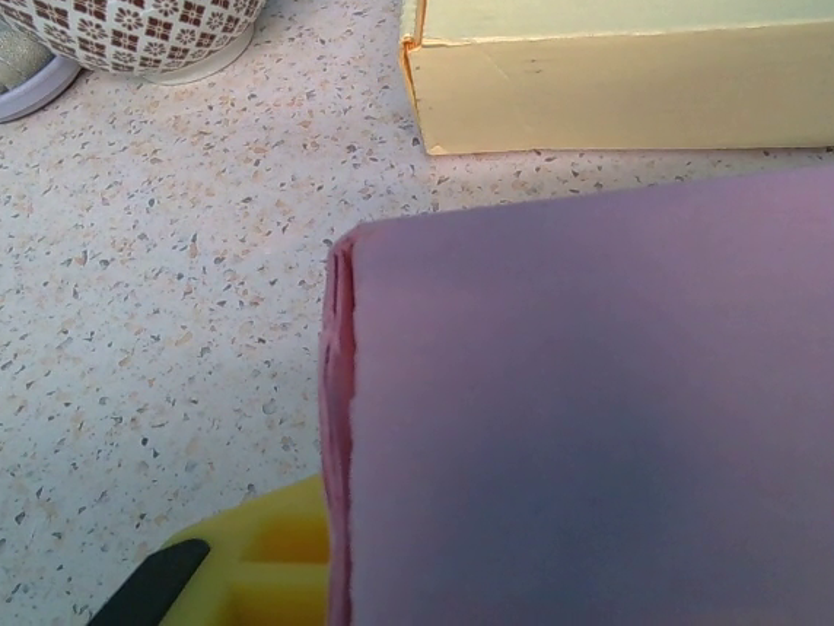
Input: With sorted(objs, key=lambda o: o.x), would the bowl at <166, 19> appear after or before a detection at the image's centre column?
Output: before
Input: If air were blown at the pale yellow box at <551, 35> from the photo's middle outward, which way would the pale yellow box at <551, 35> be pushed, left or right?
Output: right
Input: Would the bowl at <166, 19> be left of centre in a horizontally flipped copy of this image?
Output: no
